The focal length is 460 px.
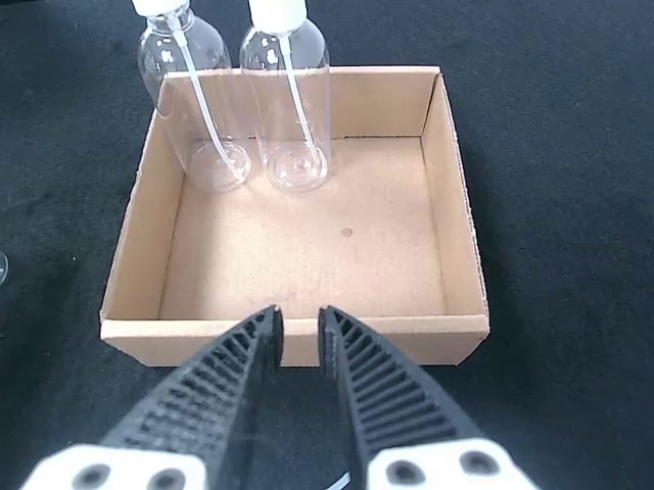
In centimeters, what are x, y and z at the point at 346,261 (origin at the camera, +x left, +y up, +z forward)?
(-1.4, -1.3, 25.8)

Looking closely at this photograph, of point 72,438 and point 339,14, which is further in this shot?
point 339,14

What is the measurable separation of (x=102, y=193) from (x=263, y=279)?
0.12m

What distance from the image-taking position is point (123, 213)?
28.1cm

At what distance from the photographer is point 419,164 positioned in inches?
11.44

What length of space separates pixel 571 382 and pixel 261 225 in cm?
18.1

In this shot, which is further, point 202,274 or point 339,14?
point 339,14

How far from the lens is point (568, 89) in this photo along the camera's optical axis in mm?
326

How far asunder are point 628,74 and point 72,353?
399 millimetres

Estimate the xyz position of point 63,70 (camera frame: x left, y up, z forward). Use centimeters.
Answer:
(18.7, 12.2, 33.7)

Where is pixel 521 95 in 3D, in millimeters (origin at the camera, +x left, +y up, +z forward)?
(-140, 100, 325)

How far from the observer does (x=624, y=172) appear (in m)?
0.29

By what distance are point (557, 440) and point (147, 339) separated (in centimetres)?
19.2

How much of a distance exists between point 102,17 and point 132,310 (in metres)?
0.27

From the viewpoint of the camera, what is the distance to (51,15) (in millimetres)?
370

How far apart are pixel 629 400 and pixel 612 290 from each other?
59 mm

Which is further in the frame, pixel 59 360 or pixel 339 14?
pixel 339 14

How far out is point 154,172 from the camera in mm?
251

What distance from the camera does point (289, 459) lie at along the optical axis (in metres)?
0.21

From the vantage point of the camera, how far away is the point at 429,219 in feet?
0.88

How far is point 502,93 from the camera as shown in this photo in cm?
32.7
